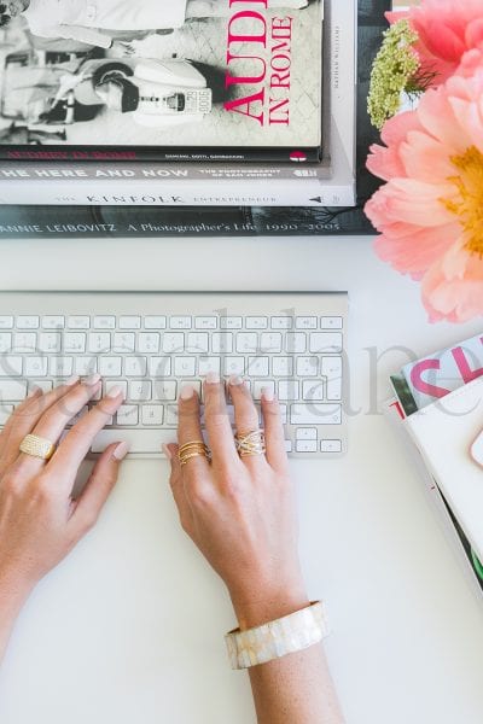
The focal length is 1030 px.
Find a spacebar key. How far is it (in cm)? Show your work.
Location: (134, 439)
Edges: (93, 442), (175, 438)
Span in the image = √((175 − 93)² + (442 − 438)²) = 82 px
True span ≈ 6.5 cm
Depth = focal length × true span ÷ span in the image = 1030 × 6.5 ÷ 82 = 81.6 cm
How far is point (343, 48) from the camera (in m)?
0.75
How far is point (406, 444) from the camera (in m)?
0.81
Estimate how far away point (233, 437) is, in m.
0.80
